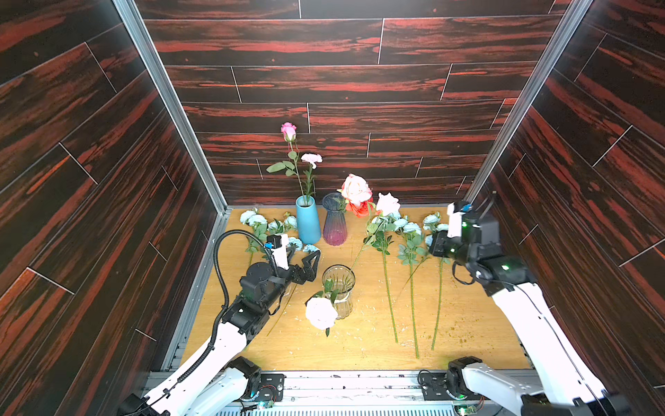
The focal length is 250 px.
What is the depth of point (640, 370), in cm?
55.7
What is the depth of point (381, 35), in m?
0.72
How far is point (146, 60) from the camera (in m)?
0.75
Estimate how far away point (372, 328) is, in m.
0.86
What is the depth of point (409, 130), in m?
0.94
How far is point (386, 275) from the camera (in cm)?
99.4
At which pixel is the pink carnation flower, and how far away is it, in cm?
(313, 158), 90.4 cm
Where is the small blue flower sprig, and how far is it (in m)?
(262, 228), 1.093 m
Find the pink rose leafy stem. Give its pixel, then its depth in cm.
(354, 188), 67.2 cm
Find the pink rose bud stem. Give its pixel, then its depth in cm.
(289, 129), 86.1 cm
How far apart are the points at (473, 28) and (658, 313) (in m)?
0.81
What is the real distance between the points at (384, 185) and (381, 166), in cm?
10.2
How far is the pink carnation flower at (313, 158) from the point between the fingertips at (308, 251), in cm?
35.4
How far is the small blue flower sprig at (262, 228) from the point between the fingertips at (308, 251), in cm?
42.3
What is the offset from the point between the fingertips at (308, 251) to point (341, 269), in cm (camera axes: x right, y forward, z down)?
9.9, 3.5, 5.9
